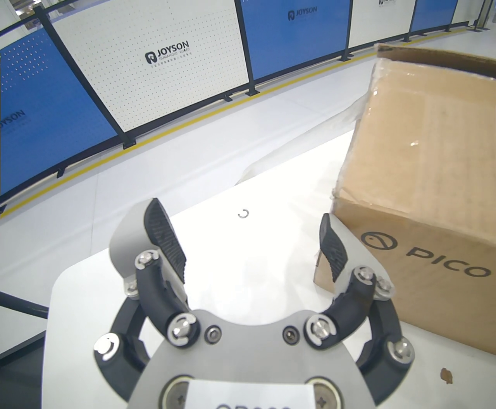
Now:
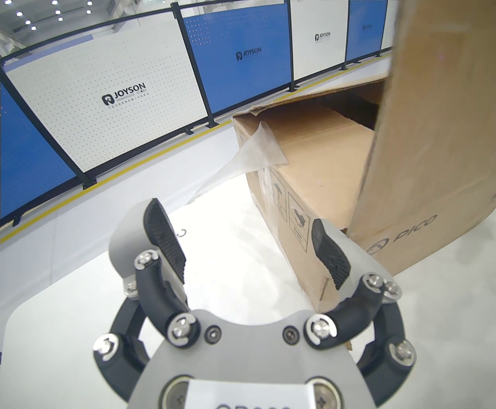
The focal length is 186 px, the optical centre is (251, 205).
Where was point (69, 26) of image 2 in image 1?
out of view
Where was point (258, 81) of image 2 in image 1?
[309, 45]
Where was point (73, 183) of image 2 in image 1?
[114, 141]
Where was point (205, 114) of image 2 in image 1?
[247, 80]
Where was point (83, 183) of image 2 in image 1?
[123, 142]
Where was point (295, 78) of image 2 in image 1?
[350, 45]
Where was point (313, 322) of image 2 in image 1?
on the gripper
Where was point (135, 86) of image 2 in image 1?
[178, 45]
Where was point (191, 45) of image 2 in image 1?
[241, 0]
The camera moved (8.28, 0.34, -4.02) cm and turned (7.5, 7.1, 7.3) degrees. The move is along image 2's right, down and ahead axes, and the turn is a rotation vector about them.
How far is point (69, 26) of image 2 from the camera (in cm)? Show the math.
Same point in image 1: out of view, so can't triangulate
Estimated depth ≈ 131.1 cm
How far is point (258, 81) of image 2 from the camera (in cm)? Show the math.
Same point in image 1: (309, 45)
Lens distortion: too large to triangulate
Estimated depth ≈ 243.1 cm
